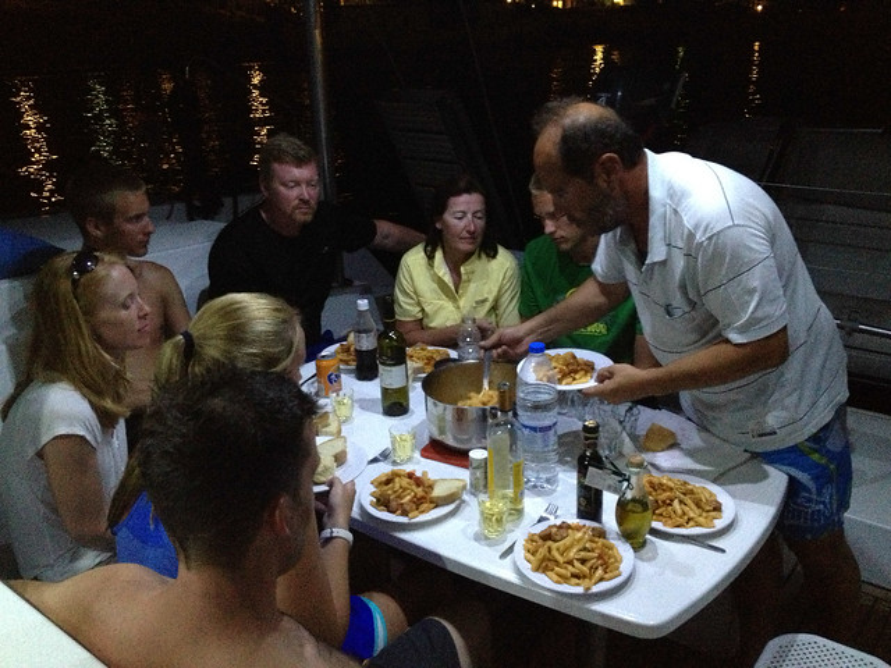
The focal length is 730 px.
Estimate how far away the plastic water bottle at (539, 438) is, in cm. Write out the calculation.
Edges: (537, 382), (538, 495)
Real size ≈ 27.0 cm
Apparent size = sqrt((538 - 537)^2 + (495 - 382)^2) = 113 px
Distance = focal length * real size / apparent size = 730 * 27.0 / 113 = 174.4 cm
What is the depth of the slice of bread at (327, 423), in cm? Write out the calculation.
Edges: (314, 424), (341, 424)
Real size ≈ 7.3 cm
Apparent size = 341 - 314 = 27 px
Distance = focal length * real size / apparent size = 730 * 7.3 / 27 = 197.4 cm
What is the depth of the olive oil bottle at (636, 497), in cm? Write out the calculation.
Edges: (634, 455), (634, 550)
Real size ≈ 19.7 cm
Apparent size = 550 - 455 = 95 px
Distance = focal length * real size / apparent size = 730 * 19.7 / 95 = 151.4 cm
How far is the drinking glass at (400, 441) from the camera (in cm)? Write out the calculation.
Edges: (401, 421), (403, 465)
Real size ≈ 11.2 cm
Apparent size = sqrt((403 - 401)^2 + (465 - 421)^2) = 44 px
Distance = focal length * real size / apparent size = 730 * 11.2 / 44 = 185.8 cm
